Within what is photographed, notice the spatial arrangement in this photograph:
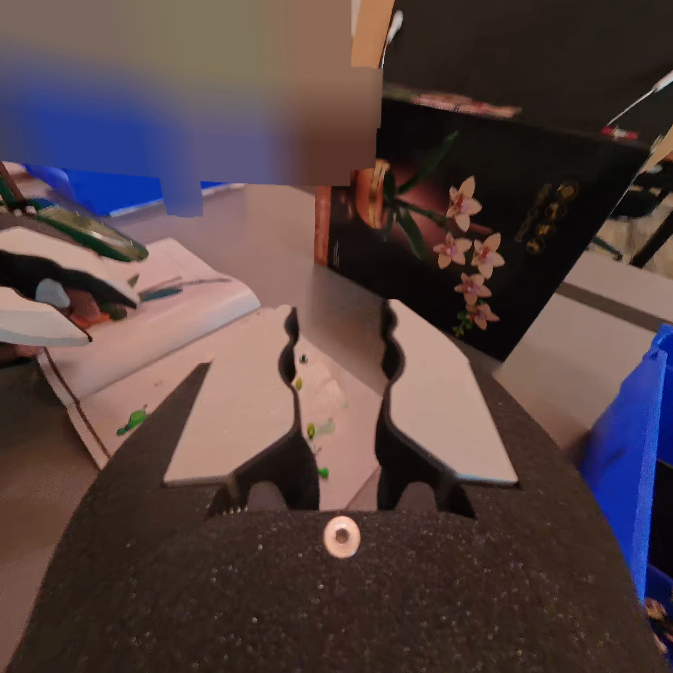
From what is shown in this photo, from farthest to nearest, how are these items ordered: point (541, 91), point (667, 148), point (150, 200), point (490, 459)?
point (150, 200) → point (541, 91) → point (667, 148) → point (490, 459)

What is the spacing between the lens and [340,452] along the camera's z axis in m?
0.219

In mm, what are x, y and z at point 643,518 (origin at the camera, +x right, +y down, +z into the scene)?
(111, 65, 105)

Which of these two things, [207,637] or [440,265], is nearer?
[207,637]

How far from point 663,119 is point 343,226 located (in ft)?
0.916

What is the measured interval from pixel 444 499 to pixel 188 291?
1.087 ft

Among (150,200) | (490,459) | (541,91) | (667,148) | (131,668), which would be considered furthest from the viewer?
(150,200)

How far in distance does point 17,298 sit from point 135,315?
14.0 centimetres

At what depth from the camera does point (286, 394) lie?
0.081 meters

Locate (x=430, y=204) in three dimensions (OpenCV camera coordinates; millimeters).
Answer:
(83, -116, 259)

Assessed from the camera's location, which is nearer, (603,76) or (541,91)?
(603,76)

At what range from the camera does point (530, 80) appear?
266 mm

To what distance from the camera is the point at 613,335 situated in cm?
34.1

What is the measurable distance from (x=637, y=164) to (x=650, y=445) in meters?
0.158

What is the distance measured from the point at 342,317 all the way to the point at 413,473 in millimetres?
263

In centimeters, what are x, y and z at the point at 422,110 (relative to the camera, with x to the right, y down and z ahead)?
(6.8, -17.5, 22.6)

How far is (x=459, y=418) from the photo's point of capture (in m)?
0.074

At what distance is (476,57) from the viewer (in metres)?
0.283

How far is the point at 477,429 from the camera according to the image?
0.235 ft

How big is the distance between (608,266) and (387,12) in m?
0.475

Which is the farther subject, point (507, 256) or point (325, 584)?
point (507, 256)

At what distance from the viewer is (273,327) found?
108 mm

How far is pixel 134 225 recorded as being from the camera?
0.431m
